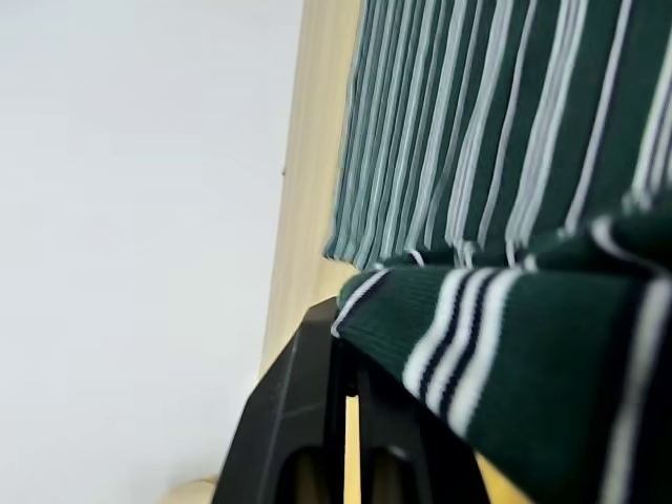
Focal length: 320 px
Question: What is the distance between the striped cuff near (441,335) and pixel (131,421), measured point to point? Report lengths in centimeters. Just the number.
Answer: 89.1

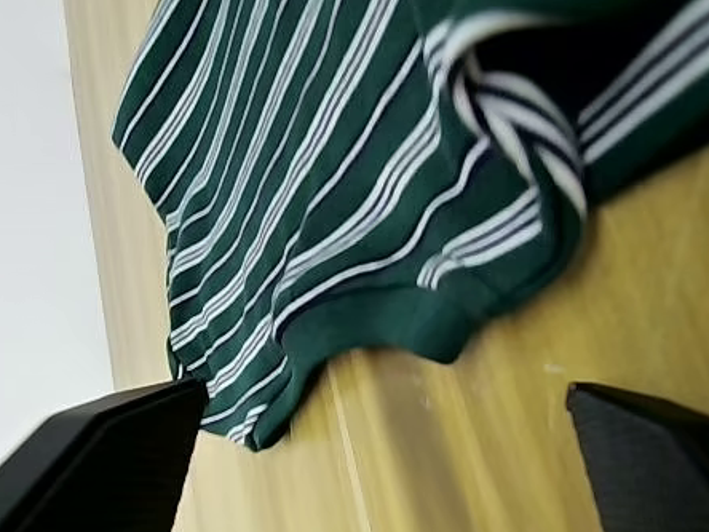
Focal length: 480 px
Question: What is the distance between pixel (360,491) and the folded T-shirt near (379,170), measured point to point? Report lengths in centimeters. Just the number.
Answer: 10.4

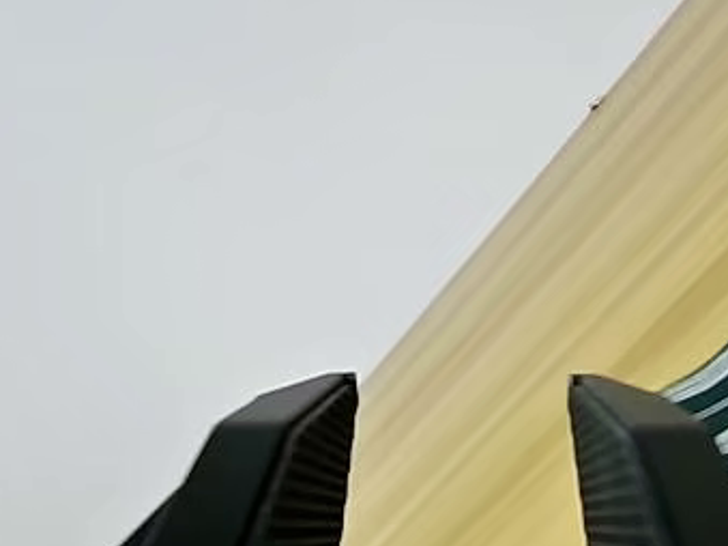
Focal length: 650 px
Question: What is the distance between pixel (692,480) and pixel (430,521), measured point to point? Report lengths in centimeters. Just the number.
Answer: 35.0

